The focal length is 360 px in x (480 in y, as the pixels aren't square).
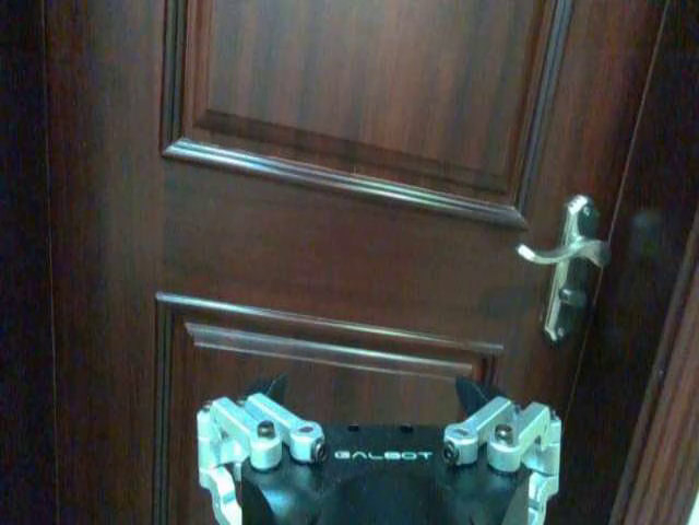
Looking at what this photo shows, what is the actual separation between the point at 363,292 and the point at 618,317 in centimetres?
30.3

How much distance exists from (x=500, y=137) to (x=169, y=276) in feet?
1.313

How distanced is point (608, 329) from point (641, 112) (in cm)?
19.5

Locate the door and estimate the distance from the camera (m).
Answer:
[350, 220], 0.414 m

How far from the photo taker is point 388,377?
45.3 cm

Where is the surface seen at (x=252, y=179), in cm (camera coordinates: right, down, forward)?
(-11.1, -7.3, 39.6)

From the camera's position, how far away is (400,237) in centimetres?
42.3

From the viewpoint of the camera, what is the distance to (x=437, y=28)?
38.6cm

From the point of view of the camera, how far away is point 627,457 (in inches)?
15.46

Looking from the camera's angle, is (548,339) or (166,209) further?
(548,339)

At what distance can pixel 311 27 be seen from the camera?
375 mm

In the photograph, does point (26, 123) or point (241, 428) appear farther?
point (26, 123)

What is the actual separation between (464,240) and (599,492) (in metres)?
0.275

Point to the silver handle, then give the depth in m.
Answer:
(567, 264), 0.435 m

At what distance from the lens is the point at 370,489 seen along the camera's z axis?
0.111 meters

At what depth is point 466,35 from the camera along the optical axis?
15.34 inches

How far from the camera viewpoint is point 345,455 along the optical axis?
0.124 metres

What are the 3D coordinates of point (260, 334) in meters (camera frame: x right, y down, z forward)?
(-0.111, 0.060, 0.428)

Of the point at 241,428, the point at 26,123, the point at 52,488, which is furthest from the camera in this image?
the point at 52,488
